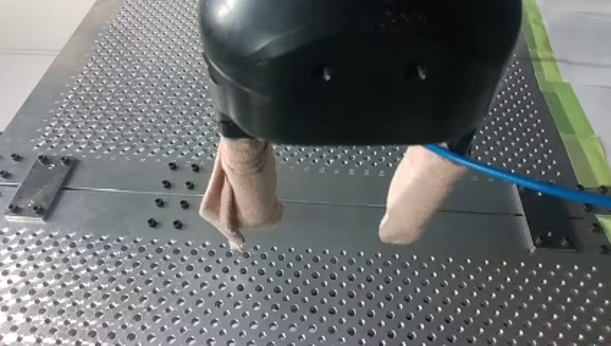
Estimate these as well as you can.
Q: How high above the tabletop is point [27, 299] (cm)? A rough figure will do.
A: It's 0 cm up.
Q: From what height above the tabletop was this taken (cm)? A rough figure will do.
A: It's 44 cm up.
